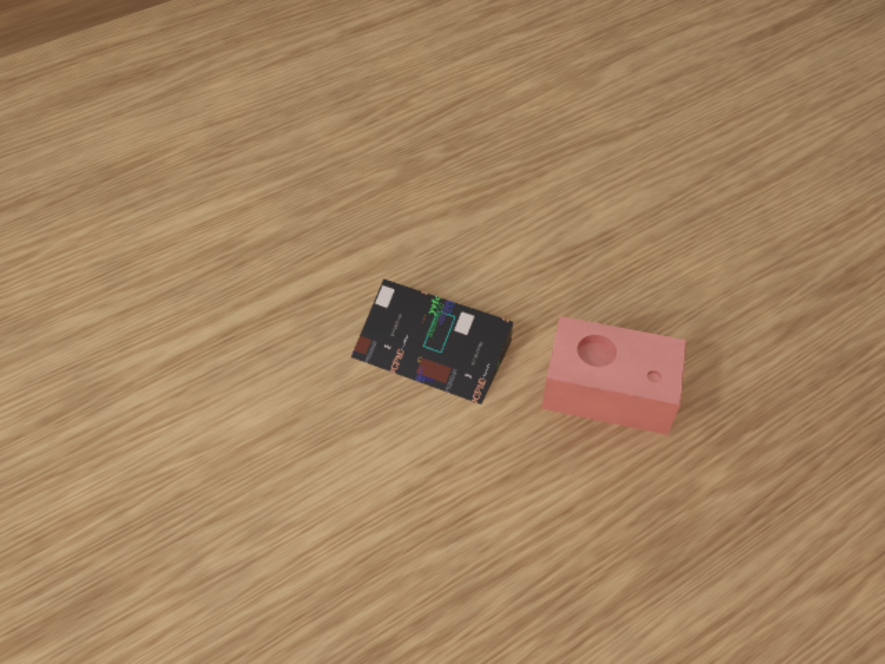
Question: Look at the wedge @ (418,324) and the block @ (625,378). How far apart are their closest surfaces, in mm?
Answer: 27

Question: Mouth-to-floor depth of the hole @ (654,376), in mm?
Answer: 3

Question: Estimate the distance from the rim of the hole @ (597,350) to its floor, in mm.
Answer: 8

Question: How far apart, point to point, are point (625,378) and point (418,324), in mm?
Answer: 131

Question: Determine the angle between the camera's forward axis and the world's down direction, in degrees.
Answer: 36

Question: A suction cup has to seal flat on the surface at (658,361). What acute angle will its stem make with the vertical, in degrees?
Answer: 0

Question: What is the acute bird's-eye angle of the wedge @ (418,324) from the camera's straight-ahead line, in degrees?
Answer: 65

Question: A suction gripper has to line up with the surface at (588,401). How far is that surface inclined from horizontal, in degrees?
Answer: 90

